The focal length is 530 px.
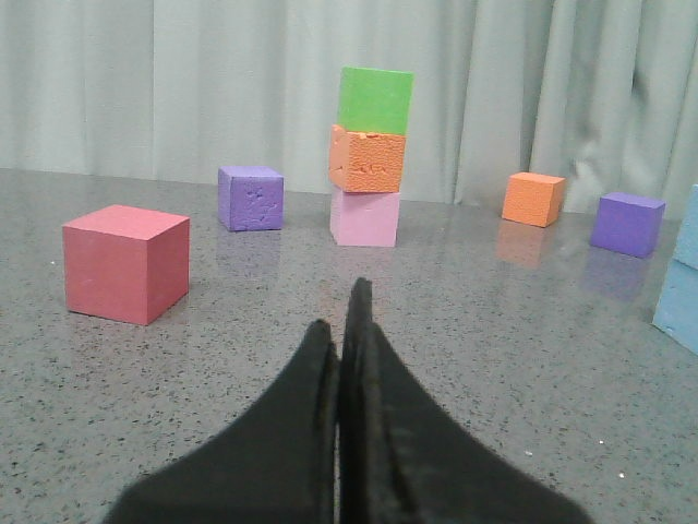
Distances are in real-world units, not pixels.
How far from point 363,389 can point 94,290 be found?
320 millimetres

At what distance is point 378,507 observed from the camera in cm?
6.4

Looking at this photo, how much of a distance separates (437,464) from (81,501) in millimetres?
206

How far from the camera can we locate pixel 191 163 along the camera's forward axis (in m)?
0.770

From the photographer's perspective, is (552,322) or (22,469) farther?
(552,322)

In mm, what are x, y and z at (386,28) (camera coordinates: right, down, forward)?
(51, -288, 743)

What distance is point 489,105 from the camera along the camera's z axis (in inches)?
29.92

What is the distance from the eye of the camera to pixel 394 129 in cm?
53.4

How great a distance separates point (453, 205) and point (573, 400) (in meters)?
0.494

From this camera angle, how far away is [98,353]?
32.2 cm

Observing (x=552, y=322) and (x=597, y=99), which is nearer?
(x=552, y=322)

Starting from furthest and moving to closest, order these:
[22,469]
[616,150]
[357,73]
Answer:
[616,150] > [357,73] > [22,469]

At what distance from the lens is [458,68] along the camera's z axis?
2.492 feet

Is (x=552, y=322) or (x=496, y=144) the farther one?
(x=496, y=144)

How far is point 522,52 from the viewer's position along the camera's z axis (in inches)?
29.46

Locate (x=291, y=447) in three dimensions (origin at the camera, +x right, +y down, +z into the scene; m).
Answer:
(-0.007, 0.026, 0.068)

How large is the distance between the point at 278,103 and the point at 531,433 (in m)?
0.590

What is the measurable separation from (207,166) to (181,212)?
0.535 ft

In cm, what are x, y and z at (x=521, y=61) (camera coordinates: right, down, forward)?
(24.0, -24.6, 75.2)

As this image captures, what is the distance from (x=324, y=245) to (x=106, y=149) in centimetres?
39.4

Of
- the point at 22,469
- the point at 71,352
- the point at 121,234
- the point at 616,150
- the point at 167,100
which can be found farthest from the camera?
the point at 616,150

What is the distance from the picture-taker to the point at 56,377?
0.968ft

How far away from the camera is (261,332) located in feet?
1.195
